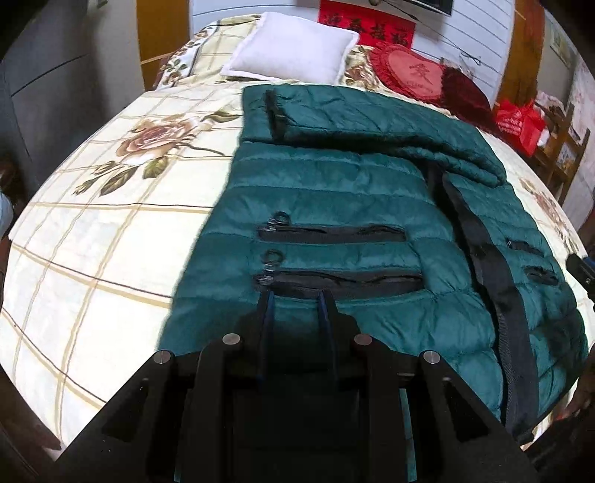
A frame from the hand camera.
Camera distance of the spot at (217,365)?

Roughly 64 mm

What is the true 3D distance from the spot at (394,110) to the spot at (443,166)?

Roughly 98 mm

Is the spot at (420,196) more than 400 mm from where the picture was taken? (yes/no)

No

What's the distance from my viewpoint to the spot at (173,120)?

Roughly 373 mm

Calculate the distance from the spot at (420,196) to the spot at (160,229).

Roughly 257 mm

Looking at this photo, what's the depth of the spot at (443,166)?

Roughly 242 mm

